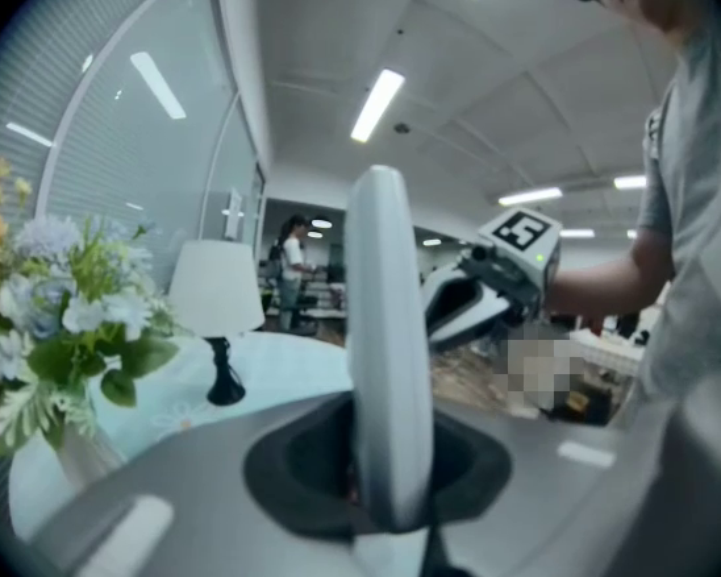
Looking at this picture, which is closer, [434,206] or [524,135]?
[524,135]

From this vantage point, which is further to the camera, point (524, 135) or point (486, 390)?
point (524, 135)

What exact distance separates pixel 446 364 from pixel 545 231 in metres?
2.630

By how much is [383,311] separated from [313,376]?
586 mm

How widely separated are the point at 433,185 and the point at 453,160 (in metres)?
0.679

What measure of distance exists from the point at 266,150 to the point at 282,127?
0.984m

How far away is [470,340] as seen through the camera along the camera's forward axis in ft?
0.563

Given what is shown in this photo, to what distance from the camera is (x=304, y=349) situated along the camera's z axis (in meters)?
0.742

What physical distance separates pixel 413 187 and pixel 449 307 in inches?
166.95

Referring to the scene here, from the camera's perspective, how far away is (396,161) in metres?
3.591

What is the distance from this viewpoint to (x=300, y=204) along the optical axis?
345.8 centimetres

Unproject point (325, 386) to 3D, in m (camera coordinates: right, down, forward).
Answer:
(-0.101, 0.278, 0.526)

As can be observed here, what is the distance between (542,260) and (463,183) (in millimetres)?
5127

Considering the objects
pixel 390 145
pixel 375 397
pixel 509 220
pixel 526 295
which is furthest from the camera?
pixel 390 145

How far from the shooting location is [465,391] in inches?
69.11

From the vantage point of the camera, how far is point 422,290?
0.219 meters

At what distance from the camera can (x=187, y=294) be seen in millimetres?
301

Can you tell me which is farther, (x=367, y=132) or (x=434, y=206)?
(x=434, y=206)

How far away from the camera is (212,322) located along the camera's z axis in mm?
313

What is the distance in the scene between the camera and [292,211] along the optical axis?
13.727ft

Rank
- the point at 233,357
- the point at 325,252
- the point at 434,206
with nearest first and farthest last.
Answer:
the point at 233,357
the point at 434,206
the point at 325,252

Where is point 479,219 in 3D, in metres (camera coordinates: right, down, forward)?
(2.921, -1.734, 4.306)

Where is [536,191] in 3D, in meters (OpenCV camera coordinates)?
(3.020, -1.719, 2.542)
